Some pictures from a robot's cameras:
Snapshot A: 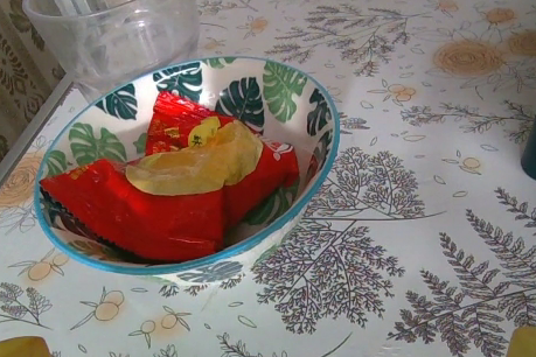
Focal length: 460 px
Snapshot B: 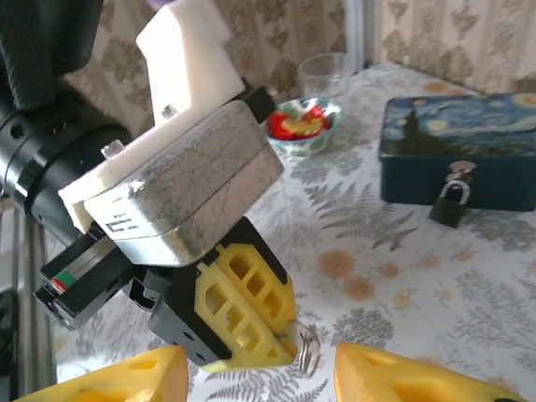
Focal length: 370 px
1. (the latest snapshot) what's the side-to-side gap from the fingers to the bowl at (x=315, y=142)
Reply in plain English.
Seen from the wrist camera, the bowl at (x=315, y=142) is offset from the fingertips by 83 millimetres right.
